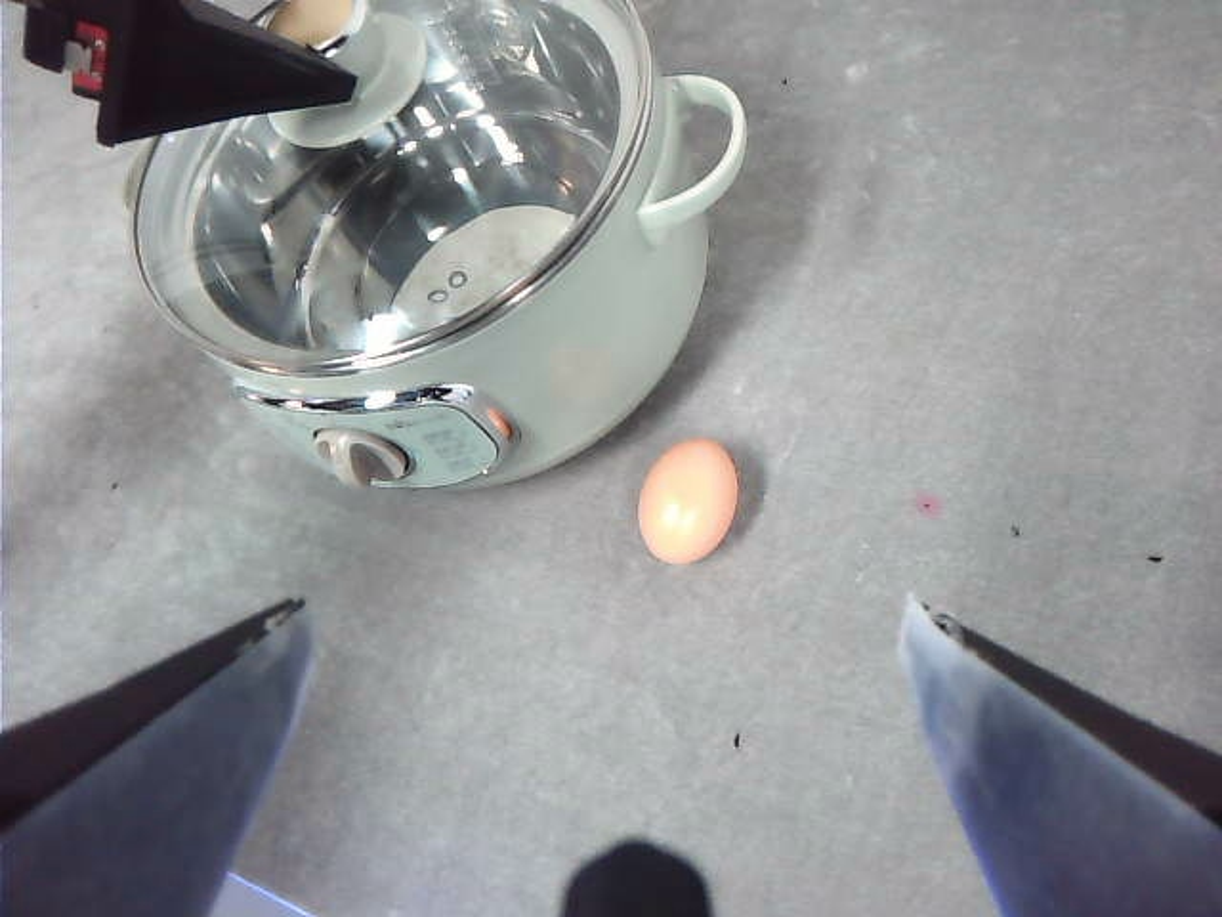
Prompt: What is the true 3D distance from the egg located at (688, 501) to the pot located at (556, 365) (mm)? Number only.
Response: 82

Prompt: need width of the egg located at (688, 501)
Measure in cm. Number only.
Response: 4.5

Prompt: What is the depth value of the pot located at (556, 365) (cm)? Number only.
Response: 35.4

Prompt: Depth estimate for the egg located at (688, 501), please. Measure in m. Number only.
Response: 0.373

